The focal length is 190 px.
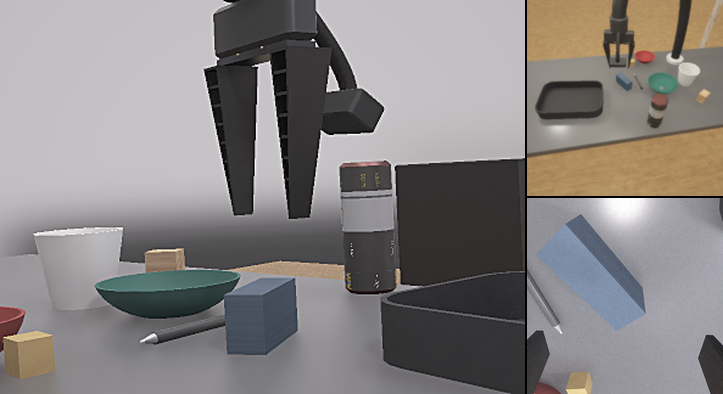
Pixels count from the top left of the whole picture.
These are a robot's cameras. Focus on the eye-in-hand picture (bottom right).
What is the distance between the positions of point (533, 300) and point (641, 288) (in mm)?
112

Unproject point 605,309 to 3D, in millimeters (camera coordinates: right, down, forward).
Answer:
(-15, 11, 143)

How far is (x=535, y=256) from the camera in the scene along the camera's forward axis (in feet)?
0.55

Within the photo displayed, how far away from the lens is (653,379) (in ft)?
0.83

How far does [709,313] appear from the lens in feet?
0.64

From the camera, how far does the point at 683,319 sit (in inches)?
7.85

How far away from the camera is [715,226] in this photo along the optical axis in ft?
0.50

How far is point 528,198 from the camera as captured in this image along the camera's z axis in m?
0.14

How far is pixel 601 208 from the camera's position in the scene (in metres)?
0.15

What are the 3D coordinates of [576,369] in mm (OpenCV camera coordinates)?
(-67, 100, 246)

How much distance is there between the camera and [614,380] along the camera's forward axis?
25.7 centimetres

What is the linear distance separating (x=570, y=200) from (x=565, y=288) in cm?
7.7

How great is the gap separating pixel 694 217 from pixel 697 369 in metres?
0.19

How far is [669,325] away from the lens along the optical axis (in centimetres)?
20.4

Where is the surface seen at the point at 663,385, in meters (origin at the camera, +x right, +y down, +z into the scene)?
(0.055, 0.129, 0.260)

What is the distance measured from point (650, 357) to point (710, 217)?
163 millimetres
